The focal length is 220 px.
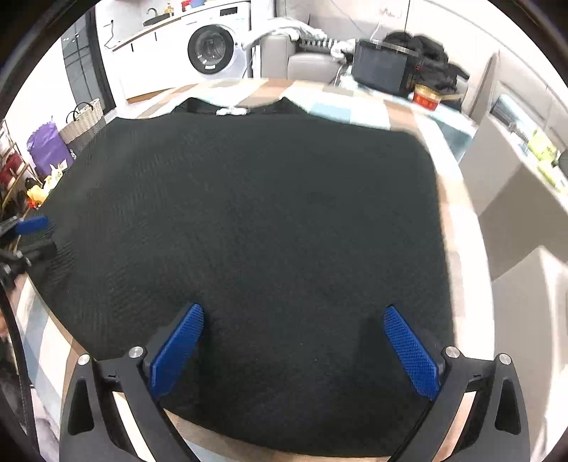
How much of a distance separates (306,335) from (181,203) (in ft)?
0.474

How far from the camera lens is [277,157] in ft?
0.673

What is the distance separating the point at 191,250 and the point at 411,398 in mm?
179

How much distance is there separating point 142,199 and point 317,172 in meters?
0.171

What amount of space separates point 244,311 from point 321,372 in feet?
0.191

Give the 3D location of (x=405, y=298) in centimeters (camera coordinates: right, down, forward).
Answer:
(7.5, 3.5, 13.0)

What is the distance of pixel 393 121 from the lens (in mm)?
330

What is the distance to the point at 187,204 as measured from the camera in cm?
16.9

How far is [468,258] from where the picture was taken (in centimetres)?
17.3

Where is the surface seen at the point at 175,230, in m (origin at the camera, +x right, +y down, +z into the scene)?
(-0.092, -0.013, 0.155)

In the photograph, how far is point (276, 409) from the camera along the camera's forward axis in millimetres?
98

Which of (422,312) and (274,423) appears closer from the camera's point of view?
(274,423)

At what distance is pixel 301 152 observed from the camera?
0.691 feet

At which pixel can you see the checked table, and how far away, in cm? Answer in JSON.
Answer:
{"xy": [366, 107], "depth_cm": 36.1}

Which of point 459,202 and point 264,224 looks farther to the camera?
point 459,202

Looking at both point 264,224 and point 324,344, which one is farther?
point 264,224

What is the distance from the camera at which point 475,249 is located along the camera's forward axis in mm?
178

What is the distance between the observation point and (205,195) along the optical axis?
17.5 cm
